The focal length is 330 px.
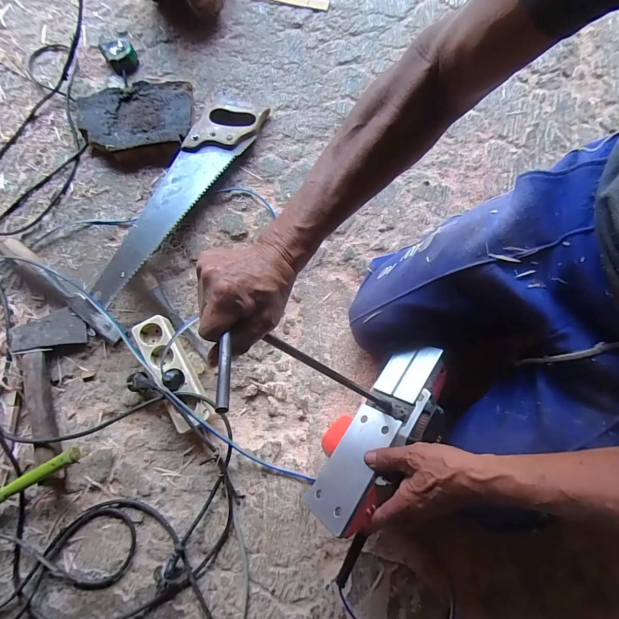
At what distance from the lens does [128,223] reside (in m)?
0.65

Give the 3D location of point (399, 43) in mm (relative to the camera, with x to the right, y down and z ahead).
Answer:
(209, -616, 768)

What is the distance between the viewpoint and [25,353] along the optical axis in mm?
566

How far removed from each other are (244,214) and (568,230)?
20.54 inches

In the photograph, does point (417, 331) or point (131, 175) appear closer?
point (417, 331)

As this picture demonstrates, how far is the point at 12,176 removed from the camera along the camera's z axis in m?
0.67

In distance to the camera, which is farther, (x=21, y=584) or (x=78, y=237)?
(x=78, y=237)

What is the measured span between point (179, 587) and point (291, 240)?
544mm

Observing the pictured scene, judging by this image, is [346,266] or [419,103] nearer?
[419,103]

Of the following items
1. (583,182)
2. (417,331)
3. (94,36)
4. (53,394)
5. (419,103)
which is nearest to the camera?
(419,103)

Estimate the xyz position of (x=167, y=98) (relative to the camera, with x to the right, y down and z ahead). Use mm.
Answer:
(-296, -441, 692)

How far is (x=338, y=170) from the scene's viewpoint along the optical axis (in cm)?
31.0

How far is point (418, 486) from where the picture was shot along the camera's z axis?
1.204 feet

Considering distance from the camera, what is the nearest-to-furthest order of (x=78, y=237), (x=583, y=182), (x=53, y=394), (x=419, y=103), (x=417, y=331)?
(x=419, y=103) < (x=583, y=182) < (x=417, y=331) < (x=53, y=394) < (x=78, y=237)

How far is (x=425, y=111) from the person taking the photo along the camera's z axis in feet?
0.93

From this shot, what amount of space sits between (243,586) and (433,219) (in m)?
0.71

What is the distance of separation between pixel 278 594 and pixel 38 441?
0.43 metres

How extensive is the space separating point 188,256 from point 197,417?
301mm

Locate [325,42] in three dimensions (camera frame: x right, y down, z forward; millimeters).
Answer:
(36, -617, 764)

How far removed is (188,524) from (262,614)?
168 millimetres

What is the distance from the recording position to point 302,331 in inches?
24.00

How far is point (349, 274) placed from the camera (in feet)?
2.10

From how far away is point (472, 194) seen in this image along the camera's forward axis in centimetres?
67.2
